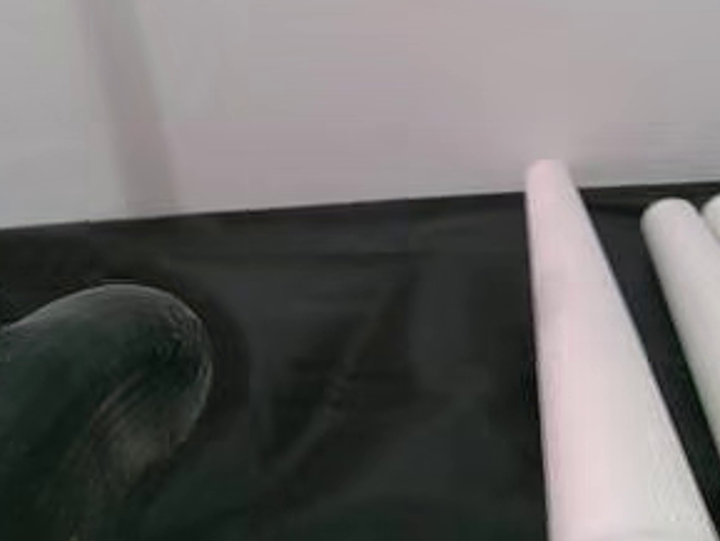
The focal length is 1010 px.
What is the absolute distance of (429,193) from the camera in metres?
0.56

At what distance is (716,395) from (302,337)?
19.7 centimetres

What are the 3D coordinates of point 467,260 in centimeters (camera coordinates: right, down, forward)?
(5.6, -0.6, 52.0)

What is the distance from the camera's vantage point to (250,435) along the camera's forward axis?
0.38m

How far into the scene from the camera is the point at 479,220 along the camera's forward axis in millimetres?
558

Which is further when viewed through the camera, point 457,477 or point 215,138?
point 215,138

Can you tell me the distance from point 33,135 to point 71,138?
0.080 feet

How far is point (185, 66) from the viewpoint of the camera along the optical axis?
567 mm

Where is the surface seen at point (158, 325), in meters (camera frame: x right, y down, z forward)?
(-0.017, 0.005, 0.089)

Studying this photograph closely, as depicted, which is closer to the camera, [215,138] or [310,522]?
[310,522]

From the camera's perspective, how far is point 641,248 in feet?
1.59

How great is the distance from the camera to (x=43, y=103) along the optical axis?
1.945ft

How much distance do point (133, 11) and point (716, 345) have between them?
37.7 centimetres

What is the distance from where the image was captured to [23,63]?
1.930 feet

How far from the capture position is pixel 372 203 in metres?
0.58

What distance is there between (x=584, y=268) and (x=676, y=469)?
0.15 metres

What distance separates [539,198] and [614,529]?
30.0 cm

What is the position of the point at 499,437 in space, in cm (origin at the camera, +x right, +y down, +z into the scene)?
(5.0, 5.9, 36.0)

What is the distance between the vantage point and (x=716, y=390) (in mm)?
316
